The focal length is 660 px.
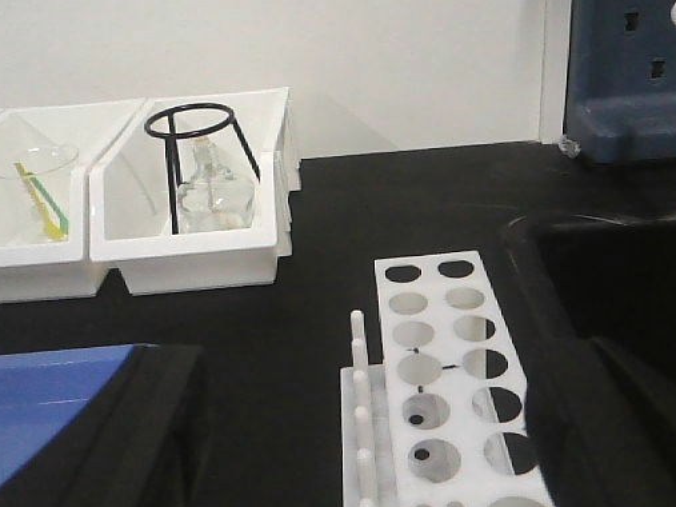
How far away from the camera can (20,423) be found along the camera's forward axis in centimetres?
48.0

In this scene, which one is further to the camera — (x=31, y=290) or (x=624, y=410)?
(x=31, y=290)

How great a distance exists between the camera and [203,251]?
54.5 cm

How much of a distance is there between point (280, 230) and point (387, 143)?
0.270m

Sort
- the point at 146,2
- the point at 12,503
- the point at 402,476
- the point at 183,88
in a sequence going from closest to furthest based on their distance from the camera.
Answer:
1. the point at 12,503
2. the point at 402,476
3. the point at 146,2
4. the point at 183,88

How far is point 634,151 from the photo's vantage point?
0.668 m

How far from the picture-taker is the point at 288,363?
50.3 centimetres

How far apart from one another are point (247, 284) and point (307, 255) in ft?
0.216

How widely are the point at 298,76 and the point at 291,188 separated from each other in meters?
0.137

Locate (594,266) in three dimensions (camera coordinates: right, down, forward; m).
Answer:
(0.245, 0.012, 0.631)

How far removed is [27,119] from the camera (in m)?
0.731

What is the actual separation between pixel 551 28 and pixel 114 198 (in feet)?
1.597

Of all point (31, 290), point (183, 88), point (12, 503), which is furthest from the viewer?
point (183, 88)

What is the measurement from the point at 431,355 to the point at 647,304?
0.394m

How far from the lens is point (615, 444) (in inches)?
3.38

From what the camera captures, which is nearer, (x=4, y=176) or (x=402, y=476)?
(x=402, y=476)

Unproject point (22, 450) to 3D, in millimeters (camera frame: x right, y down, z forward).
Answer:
(-207, 129, 461)

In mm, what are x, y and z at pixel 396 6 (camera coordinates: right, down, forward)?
(64, -270, 713)

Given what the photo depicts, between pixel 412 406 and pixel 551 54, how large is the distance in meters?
0.538

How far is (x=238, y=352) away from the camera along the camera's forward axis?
1.707ft

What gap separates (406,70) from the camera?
75.0 cm

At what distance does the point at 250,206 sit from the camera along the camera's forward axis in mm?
646

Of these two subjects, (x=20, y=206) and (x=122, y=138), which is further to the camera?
(x=20, y=206)
